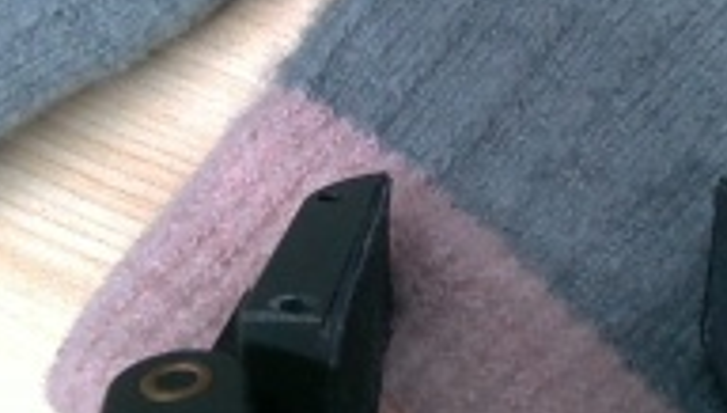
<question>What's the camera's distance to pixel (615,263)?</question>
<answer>About 0.104 meters</answer>
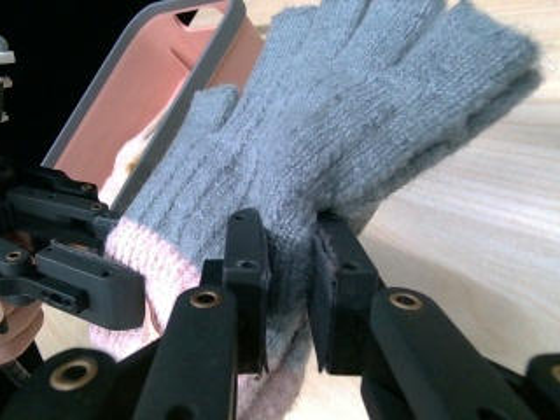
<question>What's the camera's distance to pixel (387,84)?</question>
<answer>About 0.095 meters</answer>
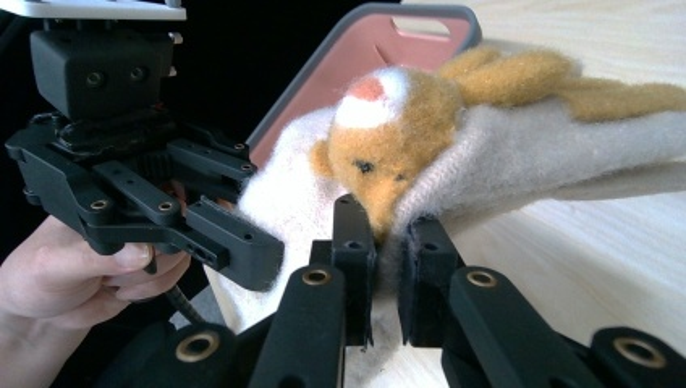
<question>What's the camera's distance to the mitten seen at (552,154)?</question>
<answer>About 0.096 meters</answer>
